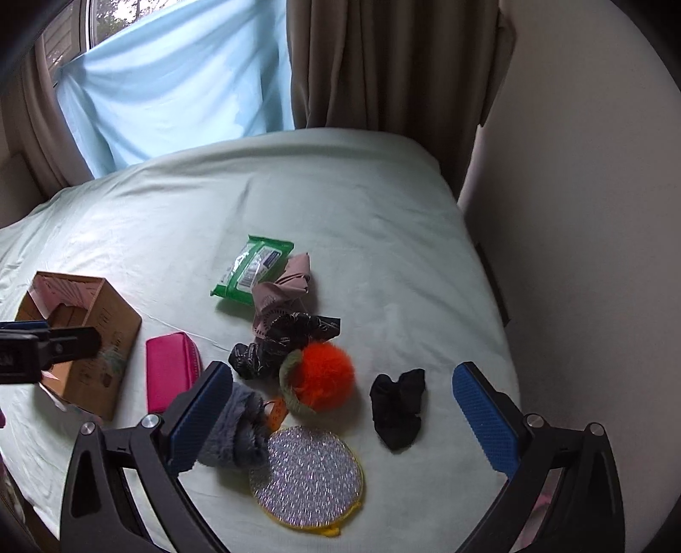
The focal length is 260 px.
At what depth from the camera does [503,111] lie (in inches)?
16.95

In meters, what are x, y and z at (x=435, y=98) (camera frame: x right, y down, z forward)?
(0.272, -0.545, 0.557)

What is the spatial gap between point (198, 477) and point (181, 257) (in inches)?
13.18

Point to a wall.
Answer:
[596, 213]

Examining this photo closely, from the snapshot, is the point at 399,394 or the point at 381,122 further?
the point at 381,122

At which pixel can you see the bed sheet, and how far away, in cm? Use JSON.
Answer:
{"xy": [341, 204], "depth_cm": 44.0}

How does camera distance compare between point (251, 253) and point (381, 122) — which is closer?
point (251, 253)

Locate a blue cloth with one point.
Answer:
(179, 85)

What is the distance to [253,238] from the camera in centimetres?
37.4

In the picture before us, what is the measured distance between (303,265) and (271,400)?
0.527ft

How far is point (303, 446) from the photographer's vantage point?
212mm

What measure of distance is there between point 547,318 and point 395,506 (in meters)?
0.416

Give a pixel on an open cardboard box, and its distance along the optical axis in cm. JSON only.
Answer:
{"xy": [117, 331], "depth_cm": 25.3}

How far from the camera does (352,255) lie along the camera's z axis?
0.371 metres

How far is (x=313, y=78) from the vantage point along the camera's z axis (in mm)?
491

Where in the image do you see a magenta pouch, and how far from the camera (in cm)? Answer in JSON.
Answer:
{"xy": [170, 374], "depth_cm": 22.8}

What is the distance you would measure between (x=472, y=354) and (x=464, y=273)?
12.7 centimetres

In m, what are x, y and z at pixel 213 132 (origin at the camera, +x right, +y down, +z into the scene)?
(-0.485, -0.610, 0.789)

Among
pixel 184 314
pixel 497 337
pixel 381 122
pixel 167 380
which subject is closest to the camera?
pixel 167 380

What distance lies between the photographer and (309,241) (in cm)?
38.9

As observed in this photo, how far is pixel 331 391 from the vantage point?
0.216 m

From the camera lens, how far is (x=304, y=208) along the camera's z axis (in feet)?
1.437
